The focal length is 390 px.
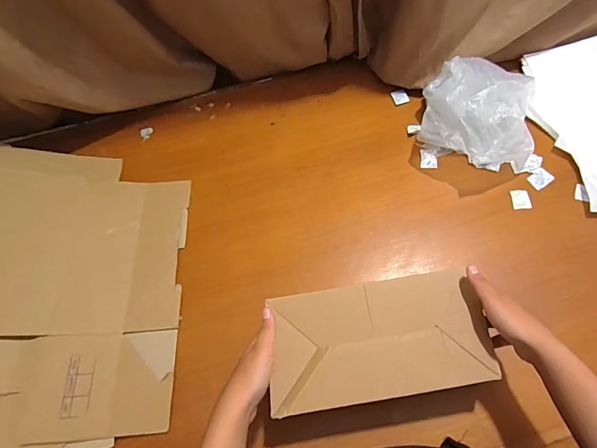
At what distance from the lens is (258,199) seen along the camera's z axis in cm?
68.8

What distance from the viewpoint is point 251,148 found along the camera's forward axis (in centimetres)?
73.6

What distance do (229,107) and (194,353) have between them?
0.47 m

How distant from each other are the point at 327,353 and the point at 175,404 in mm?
241

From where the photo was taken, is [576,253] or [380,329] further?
[576,253]

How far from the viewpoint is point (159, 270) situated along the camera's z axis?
64.6 cm

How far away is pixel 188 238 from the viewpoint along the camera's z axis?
2.211ft

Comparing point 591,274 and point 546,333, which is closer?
point 546,333

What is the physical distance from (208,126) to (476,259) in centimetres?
54.6

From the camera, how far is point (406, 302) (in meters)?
0.48

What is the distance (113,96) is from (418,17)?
553mm

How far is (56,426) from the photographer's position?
0.54 metres

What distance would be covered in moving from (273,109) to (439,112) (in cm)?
32.4

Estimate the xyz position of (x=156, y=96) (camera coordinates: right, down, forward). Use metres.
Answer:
(-0.272, -0.249, 0.789)

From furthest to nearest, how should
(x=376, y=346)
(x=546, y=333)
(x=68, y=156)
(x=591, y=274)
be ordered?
(x=68, y=156), (x=591, y=274), (x=376, y=346), (x=546, y=333)

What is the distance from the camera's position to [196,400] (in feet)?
1.85

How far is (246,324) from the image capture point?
1.987ft

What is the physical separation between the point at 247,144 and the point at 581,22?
0.68 m

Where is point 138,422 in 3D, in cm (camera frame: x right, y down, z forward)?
(-21.2, 26.7, 55.1)

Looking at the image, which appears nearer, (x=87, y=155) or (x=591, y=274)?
(x=591, y=274)

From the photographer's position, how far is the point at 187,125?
78.6 centimetres

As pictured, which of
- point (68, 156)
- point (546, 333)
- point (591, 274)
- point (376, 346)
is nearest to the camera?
point (546, 333)

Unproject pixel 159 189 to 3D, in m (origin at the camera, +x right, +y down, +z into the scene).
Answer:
(-0.241, -0.062, 0.715)
